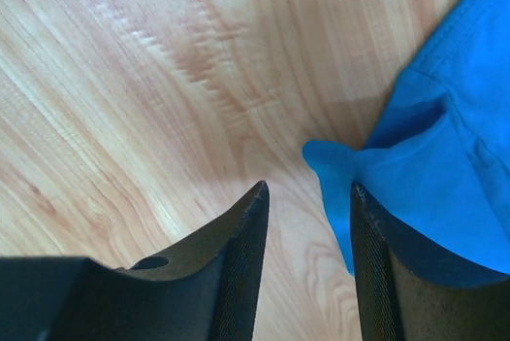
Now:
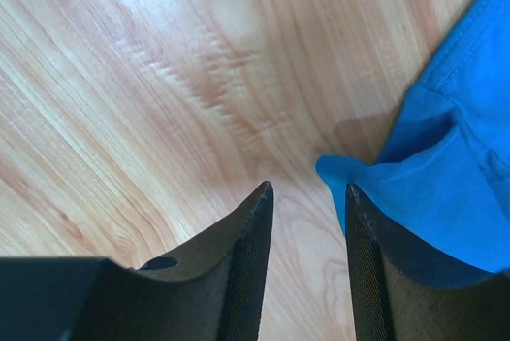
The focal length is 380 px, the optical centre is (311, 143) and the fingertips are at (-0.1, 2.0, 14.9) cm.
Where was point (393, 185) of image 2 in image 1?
[381, 170]
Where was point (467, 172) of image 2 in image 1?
[455, 160]
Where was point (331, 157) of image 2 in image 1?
[320, 142]
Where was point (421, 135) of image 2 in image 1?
[411, 120]
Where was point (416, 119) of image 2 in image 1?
[407, 103]
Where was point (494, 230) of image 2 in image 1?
[477, 218]
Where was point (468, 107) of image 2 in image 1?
[460, 93]
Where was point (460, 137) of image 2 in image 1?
[450, 124]
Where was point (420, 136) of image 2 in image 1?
[410, 121]
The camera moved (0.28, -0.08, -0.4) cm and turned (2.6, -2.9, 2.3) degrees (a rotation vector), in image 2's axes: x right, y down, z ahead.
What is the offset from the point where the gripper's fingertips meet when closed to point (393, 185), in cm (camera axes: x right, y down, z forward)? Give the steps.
Match in image 1: (381, 170)
Lens distortion: small
Corrected for the turn = (381, 170) rotated by (-2.6, 2.9, -2.3) degrees = (403, 185)
Parallax in x = 403 - 393 = 10 px
Pixels from centre = 403 - 311 = 92 px
Depth = (focal length * move right - pixels from centre * move ahead) / parallax = (380 * 0.28 - 92 * (-0.4)) / 10 = (106.4 - (-36.8)) / 10 = 143.2 / 10 = 14.3 cm
Right of the camera = (x - centre x) * depth / focal length = (393 - 311) * 14.3 / 380 = 3.1 cm
Down from the camera = (y - centre y) * depth / focal length = (185 - 143) * 14.3 / 380 = 1.6 cm
Offset = (right, down, depth) - fingertips = (3.1, 1.6, 14.3) - (-0.1, 2.0, 14.9) = (3.2, -0.4, -0.6) cm
Between the fingers? maybe
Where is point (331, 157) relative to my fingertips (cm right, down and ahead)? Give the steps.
Match in image 1: (320, 142)
Lens distortion: small
Corrected for the turn = (320, 142) rotated by (-2.6, 2.9, -2.3) degrees = (340, 159)
Parallax in x = 340 - 331 = 9 px, too small to triangulate
Depth by eye ≈ 15.8 cm
Right of the camera = (x - centre x) * depth / focal length = (331 - 311) * 15.8 / 380 = 0.8 cm
Down from the camera = (y - centre y) * depth / focal length = (157 - 143) * 15.8 / 380 = 0.6 cm
Offset = (right, down, depth) - fingertips = (0.8, 0.6, 15.8) - (-0.1, 2.0, 14.9) = (0.9, -1.4, 0.9) cm
Between the fingers? no
